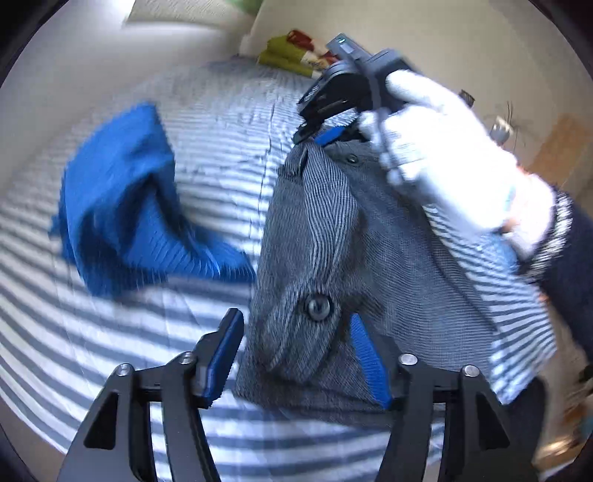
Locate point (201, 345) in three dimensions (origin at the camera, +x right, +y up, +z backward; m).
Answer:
(-0.038, -0.038, -0.083)

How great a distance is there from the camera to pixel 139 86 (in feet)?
1.396

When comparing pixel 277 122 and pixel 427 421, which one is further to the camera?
pixel 277 122

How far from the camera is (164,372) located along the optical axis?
2.50 inches

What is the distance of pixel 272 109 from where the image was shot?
49.5cm

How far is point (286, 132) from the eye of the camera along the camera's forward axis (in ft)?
1.370

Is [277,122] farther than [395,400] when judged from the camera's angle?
Yes

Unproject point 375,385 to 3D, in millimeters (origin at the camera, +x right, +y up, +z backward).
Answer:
(31, -52, -75)

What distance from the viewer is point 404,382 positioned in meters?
0.065

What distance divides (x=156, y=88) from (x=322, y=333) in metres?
0.762

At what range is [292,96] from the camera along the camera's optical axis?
0.638m

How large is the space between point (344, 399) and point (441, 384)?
0.100m

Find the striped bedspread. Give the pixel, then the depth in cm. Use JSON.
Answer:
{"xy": [222, 122], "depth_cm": 38.4}

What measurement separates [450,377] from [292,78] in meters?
1.212

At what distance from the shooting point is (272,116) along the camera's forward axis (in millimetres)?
466

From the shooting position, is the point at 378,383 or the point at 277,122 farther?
the point at 277,122

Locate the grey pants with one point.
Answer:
[326, 237]

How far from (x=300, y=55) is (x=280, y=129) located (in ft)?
3.292

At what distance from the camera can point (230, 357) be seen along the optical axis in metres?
0.089
